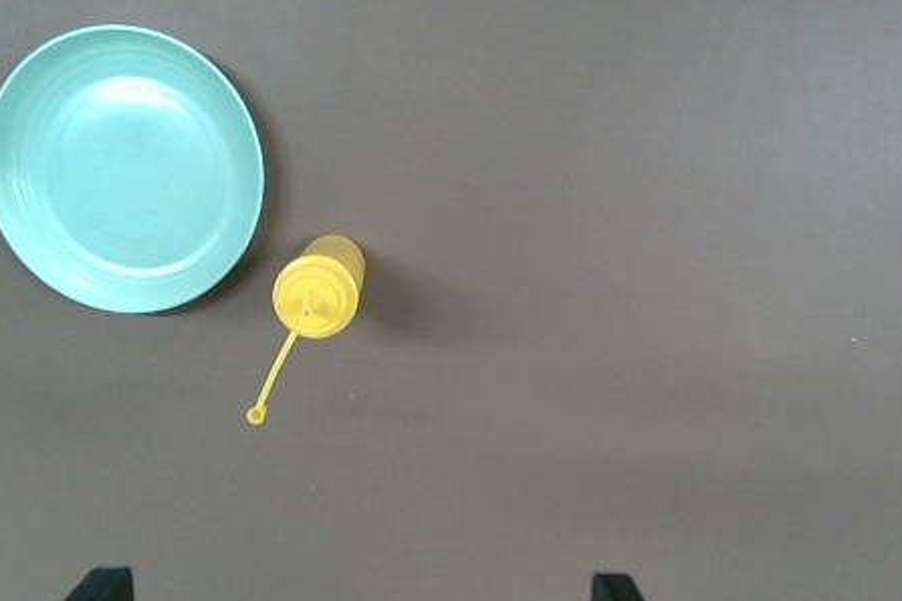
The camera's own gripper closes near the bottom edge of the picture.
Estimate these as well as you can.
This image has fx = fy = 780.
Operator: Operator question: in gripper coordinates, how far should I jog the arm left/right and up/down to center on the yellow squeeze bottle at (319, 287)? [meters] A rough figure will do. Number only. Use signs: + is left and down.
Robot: (0.04, -0.04)
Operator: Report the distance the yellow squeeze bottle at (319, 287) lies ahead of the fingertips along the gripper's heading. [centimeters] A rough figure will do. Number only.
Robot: 27
